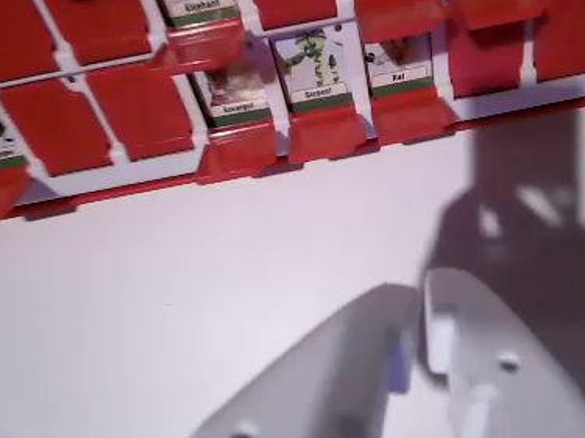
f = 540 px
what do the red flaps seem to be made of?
shiny plastic
Give me the depth of the white table at x=144, y=298. [centimetres]
23.1 cm.
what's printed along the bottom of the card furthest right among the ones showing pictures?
the word "rat" on a pale label
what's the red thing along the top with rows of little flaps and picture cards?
it looks like a guess who style board game.
